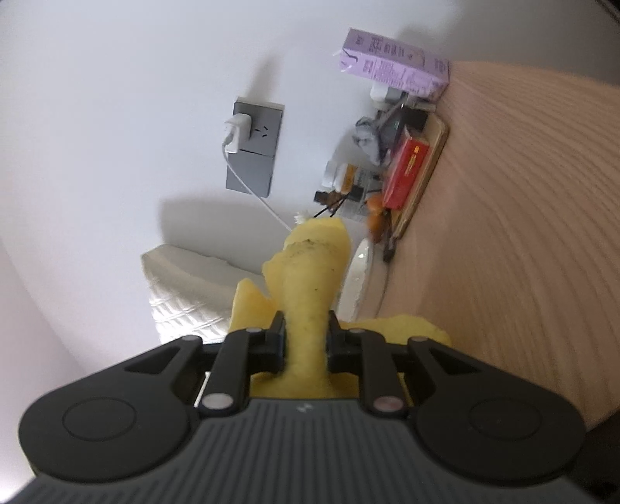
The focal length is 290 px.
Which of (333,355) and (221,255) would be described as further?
(221,255)

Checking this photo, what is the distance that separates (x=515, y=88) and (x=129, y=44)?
0.604 m

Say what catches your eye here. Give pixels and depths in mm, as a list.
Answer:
- yellow sponge (306, 295): 117 mm
- purple carton (395, 66): 250 mm
- red box (405, 171): 279 mm

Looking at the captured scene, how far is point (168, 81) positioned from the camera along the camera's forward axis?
0.424 m

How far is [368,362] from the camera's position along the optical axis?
0.072 meters

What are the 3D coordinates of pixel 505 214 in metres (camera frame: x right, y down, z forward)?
(0.106, -0.018, 0.124)

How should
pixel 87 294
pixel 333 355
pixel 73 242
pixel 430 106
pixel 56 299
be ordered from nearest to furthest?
1. pixel 333 355
2. pixel 430 106
3. pixel 73 242
4. pixel 87 294
5. pixel 56 299

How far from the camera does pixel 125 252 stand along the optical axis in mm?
739

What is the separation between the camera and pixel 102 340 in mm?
1258

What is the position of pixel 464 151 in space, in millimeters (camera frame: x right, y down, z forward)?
(126, -76, 192)

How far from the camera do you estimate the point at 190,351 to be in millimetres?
76

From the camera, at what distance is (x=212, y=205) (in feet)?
1.889

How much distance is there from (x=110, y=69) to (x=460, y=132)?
0.627m

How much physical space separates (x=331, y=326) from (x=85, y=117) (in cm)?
72.8

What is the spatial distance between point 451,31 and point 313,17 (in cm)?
20.6

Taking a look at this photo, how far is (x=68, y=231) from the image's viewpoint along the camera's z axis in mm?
759

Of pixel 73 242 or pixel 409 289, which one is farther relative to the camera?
pixel 73 242

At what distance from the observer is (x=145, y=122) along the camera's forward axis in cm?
48.4
